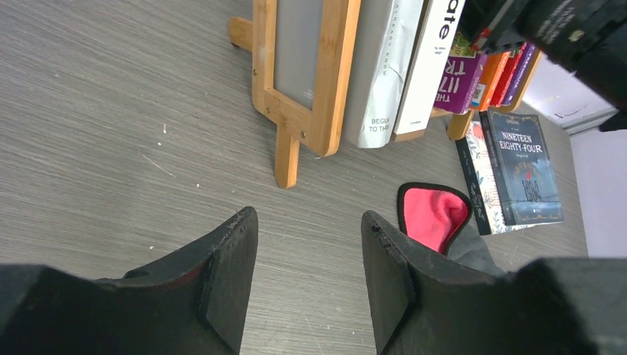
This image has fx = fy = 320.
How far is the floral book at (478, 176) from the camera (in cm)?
52.5
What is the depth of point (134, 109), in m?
0.316
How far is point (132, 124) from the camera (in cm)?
31.1
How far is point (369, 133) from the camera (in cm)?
25.6
